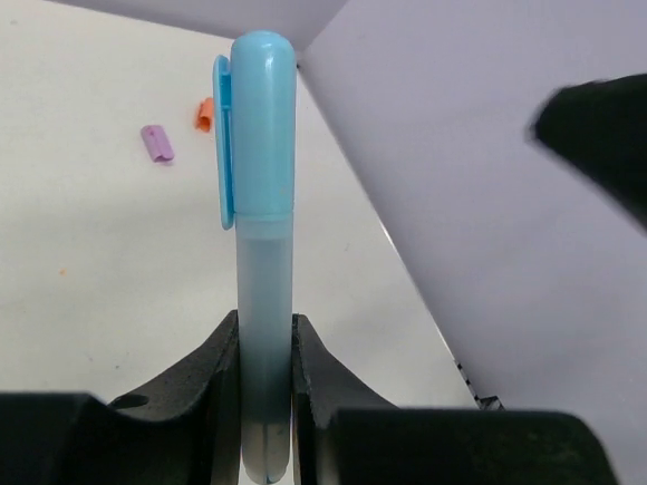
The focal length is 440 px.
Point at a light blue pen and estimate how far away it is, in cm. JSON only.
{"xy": [253, 84], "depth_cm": 9.3}
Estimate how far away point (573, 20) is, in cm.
55.1
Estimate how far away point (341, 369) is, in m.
0.095
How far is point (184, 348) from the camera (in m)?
0.400
